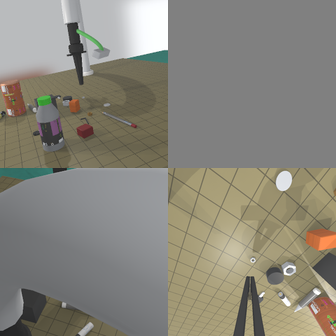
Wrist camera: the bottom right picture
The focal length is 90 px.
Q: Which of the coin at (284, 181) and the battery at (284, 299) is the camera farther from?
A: battery
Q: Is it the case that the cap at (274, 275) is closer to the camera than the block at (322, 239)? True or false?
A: false
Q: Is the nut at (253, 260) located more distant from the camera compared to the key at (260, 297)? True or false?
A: false
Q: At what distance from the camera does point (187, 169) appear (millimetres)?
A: 116
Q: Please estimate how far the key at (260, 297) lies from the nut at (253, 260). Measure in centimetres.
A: 12.1
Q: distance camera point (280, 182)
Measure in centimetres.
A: 12.5
